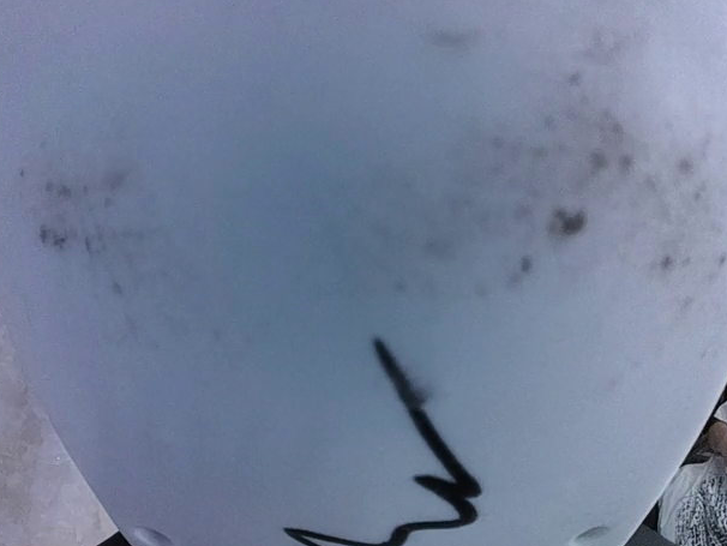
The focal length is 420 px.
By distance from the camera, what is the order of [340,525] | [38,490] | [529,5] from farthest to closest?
[38,490], [340,525], [529,5]

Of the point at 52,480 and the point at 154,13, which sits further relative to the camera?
the point at 52,480

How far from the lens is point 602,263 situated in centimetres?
3.5

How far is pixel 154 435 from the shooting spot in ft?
0.149

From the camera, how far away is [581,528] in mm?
50

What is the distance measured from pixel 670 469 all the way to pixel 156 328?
0.069 meters

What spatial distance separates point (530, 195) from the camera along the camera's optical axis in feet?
0.109

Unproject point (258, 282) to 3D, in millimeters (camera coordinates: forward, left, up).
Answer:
(37, 9, -1)

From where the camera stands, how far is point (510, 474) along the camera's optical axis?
4.5 cm

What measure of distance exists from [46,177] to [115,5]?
1.9 cm

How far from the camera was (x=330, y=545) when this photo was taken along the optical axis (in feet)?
0.173

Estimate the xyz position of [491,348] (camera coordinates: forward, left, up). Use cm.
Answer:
(3.8, -1.2, -0.7)

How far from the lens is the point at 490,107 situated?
1.22 inches

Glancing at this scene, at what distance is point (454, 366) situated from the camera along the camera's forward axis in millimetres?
39

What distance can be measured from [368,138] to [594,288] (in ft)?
0.081

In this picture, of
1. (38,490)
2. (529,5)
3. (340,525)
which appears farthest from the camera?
(38,490)

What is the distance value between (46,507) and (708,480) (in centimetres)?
119.5

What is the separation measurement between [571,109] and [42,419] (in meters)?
0.452

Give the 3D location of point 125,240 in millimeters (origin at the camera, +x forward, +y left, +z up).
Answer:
(37, 23, 3)

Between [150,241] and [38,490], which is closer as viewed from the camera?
[150,241]

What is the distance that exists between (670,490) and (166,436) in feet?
3.763

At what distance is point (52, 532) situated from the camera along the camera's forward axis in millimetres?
240

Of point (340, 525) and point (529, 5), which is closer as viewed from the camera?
point (529, 5)
